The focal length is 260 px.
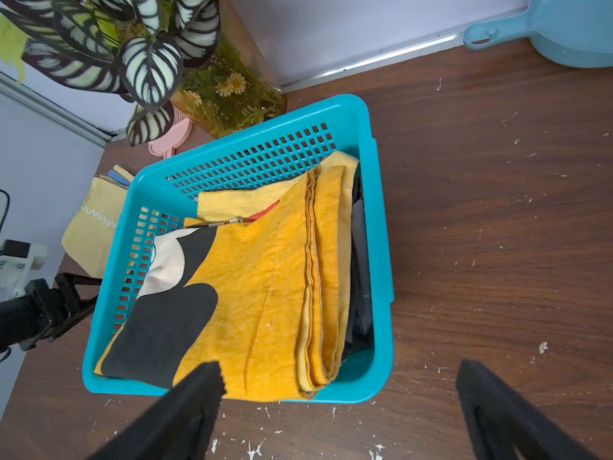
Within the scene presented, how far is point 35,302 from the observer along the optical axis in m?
0.393

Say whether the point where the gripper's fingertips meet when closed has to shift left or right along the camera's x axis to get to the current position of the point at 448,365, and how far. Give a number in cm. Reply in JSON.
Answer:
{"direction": "right", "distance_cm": 13.4}

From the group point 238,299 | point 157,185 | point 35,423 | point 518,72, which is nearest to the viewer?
point 238,299

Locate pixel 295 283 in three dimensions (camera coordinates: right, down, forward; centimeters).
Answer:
(-0.8, 4.1, 21.2)

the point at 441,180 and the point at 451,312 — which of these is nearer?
the point at 451,312

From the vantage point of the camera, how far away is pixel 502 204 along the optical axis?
26.6cm

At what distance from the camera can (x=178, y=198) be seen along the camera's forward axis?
1.340 feet

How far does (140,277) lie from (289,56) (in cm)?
39.6

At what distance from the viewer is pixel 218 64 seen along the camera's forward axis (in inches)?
13.57

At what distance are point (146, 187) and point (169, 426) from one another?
385 mm

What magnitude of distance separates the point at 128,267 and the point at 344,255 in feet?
0.990

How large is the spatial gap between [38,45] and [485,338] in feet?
1.452

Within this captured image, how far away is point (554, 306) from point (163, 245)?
1.478 ft

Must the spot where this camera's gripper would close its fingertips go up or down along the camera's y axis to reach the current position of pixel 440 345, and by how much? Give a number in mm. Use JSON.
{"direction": "down", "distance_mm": 58}

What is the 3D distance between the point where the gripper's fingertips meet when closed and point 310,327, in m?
0.091

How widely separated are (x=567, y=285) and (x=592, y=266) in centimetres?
2.7

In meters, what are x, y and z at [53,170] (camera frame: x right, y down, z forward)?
(-0.599, -0.133, 0.650)

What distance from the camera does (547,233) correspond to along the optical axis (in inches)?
9.53

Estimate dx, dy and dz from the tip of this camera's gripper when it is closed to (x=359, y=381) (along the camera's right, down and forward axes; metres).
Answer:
(0.032, 0.050, 0.087)

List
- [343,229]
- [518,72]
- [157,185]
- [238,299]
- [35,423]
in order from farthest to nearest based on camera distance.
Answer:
[35,423]
[157,185]
[518,72]
[238,299]
[343,229]

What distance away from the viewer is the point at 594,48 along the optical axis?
255 millimetres

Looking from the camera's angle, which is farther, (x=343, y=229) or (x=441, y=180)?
(x=441, y=180)

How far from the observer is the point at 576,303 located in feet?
0.714

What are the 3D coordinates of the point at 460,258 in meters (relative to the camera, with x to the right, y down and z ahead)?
(0.167, 0.028, 0.268)

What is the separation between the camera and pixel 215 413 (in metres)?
0.090

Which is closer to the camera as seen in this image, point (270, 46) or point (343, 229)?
point (343, 229)

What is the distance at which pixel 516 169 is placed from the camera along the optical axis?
271 mm
